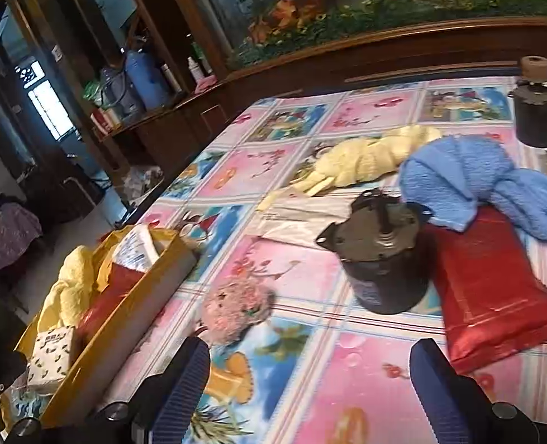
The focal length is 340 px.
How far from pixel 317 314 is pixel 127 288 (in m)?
0.206

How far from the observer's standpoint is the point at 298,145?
1.589ft

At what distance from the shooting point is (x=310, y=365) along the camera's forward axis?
21.2 cm

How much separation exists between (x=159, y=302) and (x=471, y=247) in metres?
0.282

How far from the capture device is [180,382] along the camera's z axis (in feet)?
0.289

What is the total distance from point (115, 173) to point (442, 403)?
8.232ft

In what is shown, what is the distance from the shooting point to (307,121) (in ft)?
1.797

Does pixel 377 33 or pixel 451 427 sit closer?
pixel 451 427

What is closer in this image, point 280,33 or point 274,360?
point 274,360

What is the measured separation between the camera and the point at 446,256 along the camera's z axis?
20.6 centimetres

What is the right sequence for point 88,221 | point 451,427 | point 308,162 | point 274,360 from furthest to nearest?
point 88,221
point 308,162
point 274,360
point 451,427

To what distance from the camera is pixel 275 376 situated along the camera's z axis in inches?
8.49

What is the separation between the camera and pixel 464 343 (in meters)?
0.162

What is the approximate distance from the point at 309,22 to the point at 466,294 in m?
1.289

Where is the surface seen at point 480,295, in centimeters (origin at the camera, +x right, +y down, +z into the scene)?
(12.1, 4.2, 17.3)

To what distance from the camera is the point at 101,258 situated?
441 mm

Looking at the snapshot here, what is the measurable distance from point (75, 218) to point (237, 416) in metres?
3.981

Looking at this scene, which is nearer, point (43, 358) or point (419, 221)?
point (419, 221)

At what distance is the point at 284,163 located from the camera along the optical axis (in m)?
0.458

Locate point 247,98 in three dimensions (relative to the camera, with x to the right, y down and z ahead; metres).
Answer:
(-0.122, -0.554, 1.470)

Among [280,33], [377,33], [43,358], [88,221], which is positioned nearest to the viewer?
[43,358]

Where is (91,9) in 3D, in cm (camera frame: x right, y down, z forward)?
(-124.1, -143.0, 173.4)

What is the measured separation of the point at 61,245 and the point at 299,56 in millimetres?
3057
